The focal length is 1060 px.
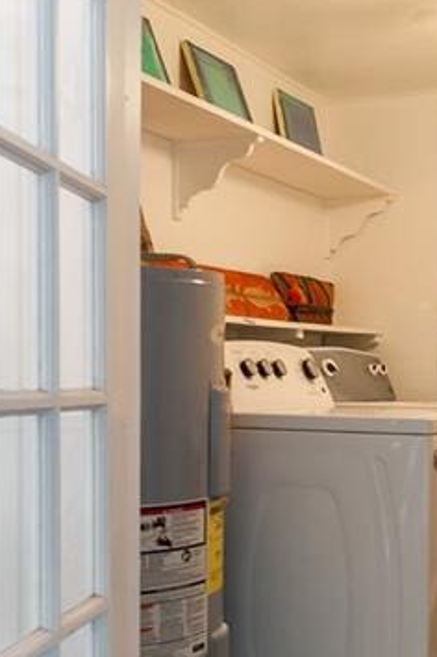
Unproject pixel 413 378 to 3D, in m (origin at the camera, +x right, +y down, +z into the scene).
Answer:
(0.74, 0.19, 3.98)

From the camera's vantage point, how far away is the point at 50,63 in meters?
1.51

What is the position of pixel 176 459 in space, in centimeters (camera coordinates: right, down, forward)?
(-8, 26, 209)

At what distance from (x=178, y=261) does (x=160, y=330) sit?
0.70 ft

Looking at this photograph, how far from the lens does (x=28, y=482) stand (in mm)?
1435

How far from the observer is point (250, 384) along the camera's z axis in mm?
2879

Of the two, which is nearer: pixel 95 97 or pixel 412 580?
pixel 95 97

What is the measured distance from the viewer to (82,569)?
160 centimetres

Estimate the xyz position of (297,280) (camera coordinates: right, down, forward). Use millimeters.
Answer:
(275, -165, 3740)

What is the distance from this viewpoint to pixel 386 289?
4.06 m

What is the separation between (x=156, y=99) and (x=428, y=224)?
167cm

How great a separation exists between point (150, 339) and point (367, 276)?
2168 mm

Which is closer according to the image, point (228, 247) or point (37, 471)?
point (37, 471)

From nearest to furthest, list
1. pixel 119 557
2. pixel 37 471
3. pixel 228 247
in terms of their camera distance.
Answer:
pixel 37 471 < pixel 119 557 < pixel 228 247

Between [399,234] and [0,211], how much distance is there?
283 centimetres

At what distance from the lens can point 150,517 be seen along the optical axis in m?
2.05

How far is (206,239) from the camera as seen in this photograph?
3.30 m

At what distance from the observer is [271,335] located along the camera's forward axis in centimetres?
343

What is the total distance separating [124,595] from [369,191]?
254cm

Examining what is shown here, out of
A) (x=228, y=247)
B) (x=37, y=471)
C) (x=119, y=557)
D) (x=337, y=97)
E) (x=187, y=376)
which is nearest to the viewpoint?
(x=37, y=471)

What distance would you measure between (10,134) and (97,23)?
422mm

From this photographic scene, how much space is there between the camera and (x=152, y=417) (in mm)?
2061

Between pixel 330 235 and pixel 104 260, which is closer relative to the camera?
pixel 104 260
